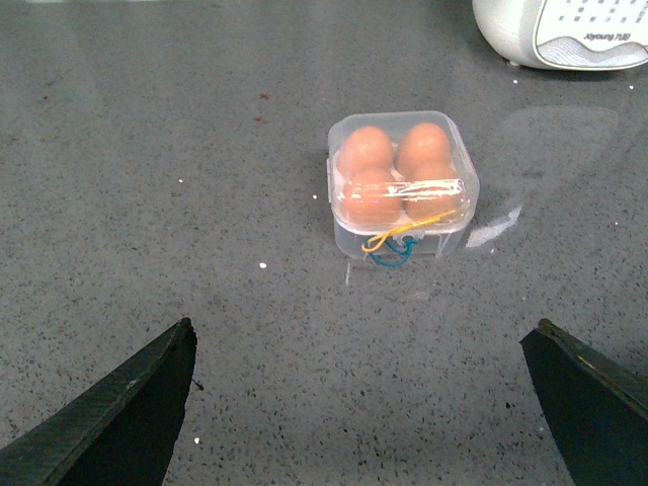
The remaining forward travel before the fingers are even with the box at column 403, row 179 is 0.186m.
The remaining forward travel before the fingers are even with the smooth brown egg at column 423, row 146 is 0.210m.
The lateral move that lines the hand up with the smooth brown egg at column 423, row 146 is 0.063m to the right.
The left-right offset of the box at column 403, row 179 with respect to the end effector is 0.046m to the right.
